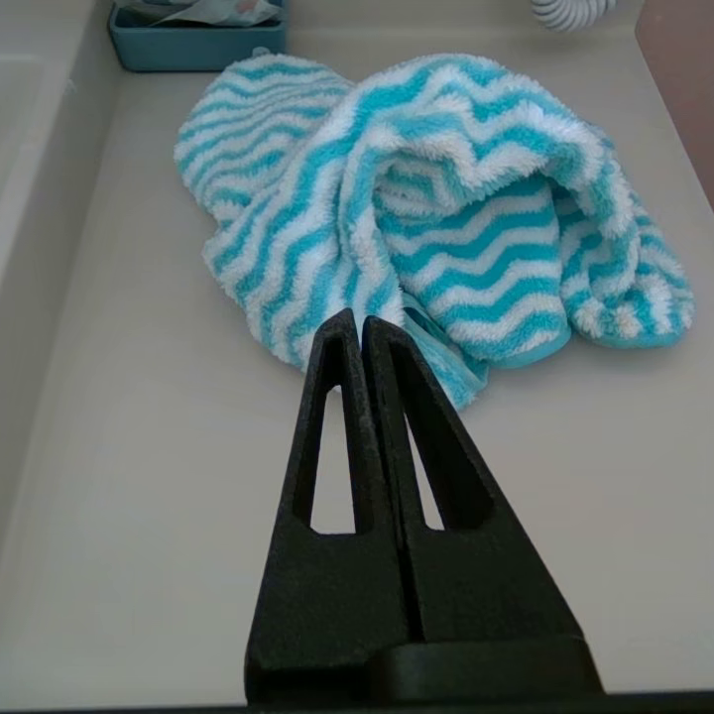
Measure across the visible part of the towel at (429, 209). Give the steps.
Actual size ≈ 18.3 cm
Endpoints: (213, 275), (615, 154)
Size in pixels = √((615 − 213)² + (275 − 154)²) = 420 px
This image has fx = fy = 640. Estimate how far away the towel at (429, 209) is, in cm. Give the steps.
Distance from the camera = focal length × actual size ÷ size in pixels = 640 × 18.3 ÷ 420 = 27.9 cm
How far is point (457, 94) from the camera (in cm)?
25.1
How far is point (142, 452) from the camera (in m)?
0.294
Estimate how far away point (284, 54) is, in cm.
40.3
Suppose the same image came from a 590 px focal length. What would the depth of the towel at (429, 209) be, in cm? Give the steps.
Distance from the camera = focal length × actual size ÷ size in pixels = 590 × 18.3 ÷ 420 = 25.7 cm
